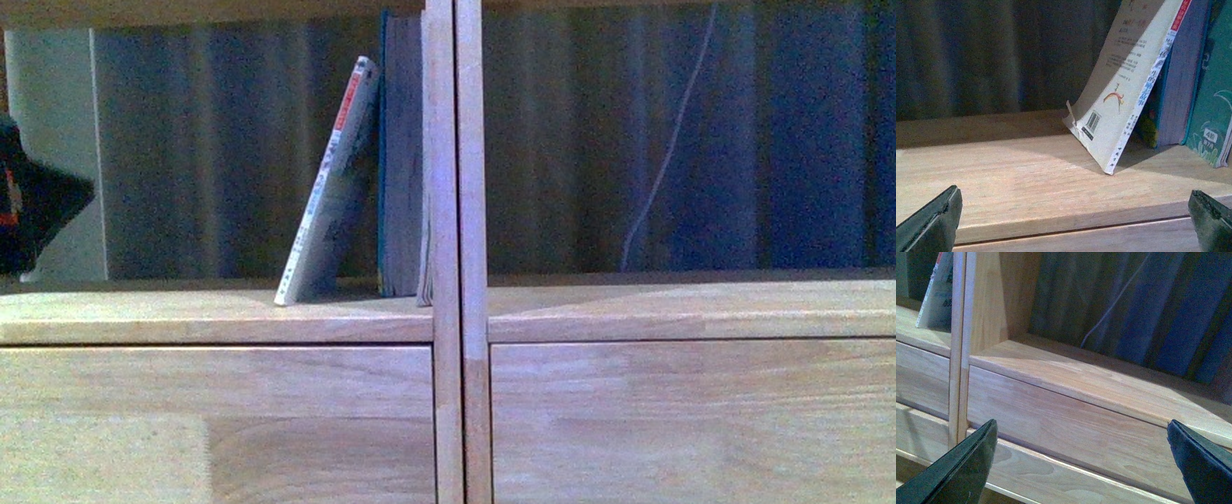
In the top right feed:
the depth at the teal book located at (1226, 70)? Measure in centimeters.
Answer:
Estimated at 28.2 centimeters.
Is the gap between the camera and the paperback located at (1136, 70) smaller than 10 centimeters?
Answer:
No
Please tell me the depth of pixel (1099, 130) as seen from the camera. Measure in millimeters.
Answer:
That's 320 millimeters.
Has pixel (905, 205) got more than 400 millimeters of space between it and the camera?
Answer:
No
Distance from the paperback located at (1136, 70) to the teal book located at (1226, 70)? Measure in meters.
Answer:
About 0.084 meters, straight-line.
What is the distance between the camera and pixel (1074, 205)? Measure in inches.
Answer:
9.4 inches.
